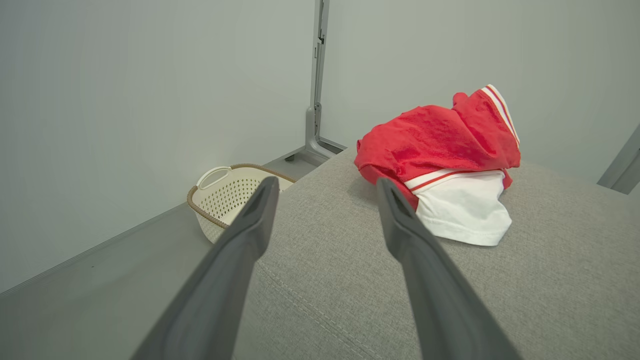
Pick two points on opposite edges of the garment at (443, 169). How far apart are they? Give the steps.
Real size: about 17.4 cm
Opposite edges: (421, 107), (470, 243)
Size in the image = sqrt((470 - 421)^2 + (243 - 107)^2) = 145 px
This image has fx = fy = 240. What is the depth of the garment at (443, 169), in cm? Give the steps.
Depth = focal length * real size / size in the image = 240 * 17.4 / 145 = 28.8 cm
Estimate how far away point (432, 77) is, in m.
0.779
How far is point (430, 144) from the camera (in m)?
0.307
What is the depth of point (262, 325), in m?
0.223
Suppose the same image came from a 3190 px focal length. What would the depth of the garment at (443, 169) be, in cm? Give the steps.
Depth = focal length * real size / size in the image = 3190 * 17.4 / 145 = 382.8 cm
